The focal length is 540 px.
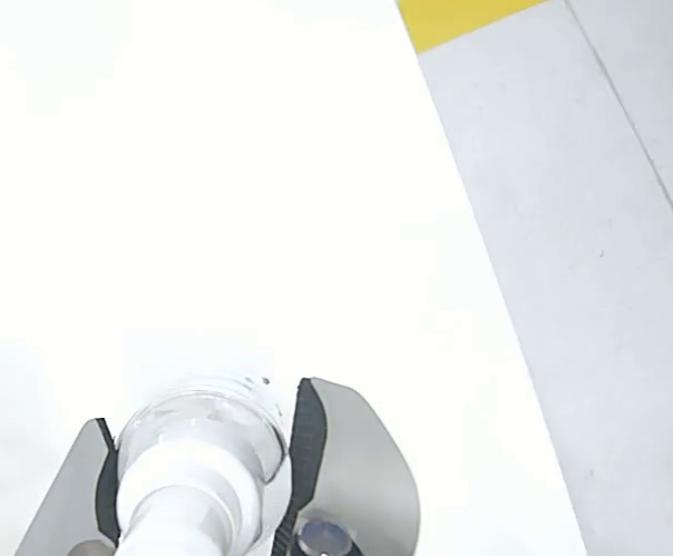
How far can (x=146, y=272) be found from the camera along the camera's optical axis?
0.253 m

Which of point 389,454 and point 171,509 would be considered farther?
point 389,454

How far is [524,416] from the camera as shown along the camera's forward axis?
243mm

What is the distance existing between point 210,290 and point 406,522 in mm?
178

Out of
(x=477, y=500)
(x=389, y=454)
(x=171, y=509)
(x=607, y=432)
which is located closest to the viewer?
(x=171, y=509)

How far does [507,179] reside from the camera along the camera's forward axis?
2.967 ft

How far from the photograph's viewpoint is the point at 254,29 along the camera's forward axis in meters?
0.284

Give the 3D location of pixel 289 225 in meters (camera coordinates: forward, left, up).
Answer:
(0.260, 0.023, 0.023)

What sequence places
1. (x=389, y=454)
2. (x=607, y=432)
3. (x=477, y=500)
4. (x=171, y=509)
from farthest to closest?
(x=607, y=432), (x=477, y=500), (x=389, y=454), (x=171, y=509)

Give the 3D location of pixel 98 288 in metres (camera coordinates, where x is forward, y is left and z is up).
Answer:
(0.251, 0.115, -0.004)

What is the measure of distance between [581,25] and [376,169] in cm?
85.5

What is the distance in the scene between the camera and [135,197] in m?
0.262

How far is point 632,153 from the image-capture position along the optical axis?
0.918 metres

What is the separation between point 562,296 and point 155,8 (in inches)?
28.57

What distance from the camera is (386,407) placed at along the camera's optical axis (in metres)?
0.242

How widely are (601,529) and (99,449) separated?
855 mm

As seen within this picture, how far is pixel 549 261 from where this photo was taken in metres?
0.873

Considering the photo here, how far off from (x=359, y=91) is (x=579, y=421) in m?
0.696

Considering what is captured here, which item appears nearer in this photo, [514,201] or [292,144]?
[292,144]

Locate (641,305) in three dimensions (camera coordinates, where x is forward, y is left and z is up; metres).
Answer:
(0.858, -0.428, -0.045)

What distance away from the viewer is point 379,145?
271mm

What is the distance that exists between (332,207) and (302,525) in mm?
193

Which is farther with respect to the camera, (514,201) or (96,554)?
(514,201)
